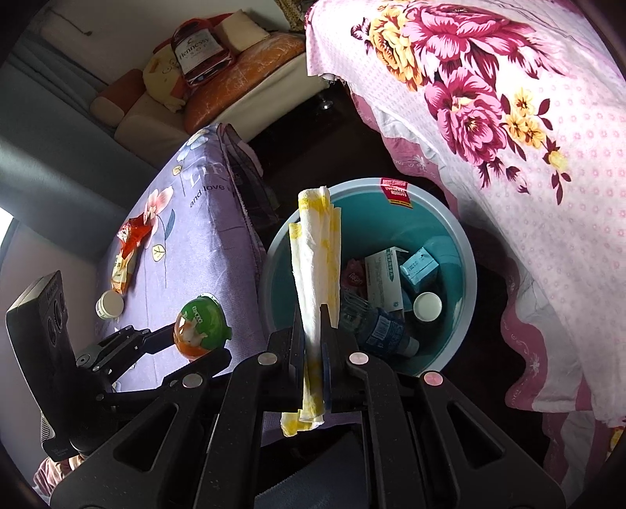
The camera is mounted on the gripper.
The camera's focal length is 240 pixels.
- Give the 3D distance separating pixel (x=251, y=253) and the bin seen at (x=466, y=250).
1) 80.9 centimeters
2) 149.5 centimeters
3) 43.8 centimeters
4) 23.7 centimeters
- 4) 23.7 centimeters
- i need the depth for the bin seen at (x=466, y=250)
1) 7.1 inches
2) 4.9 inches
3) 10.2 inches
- 1) 7.1 inches
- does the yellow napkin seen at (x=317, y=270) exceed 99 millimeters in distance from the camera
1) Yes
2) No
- 1) Yes
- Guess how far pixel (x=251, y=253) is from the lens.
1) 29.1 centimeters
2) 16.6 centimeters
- 1) 29.1 centimeters
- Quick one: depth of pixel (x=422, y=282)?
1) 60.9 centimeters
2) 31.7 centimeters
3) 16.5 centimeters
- 2) 31.7 centimeters
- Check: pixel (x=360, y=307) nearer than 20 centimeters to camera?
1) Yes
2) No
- 2) No
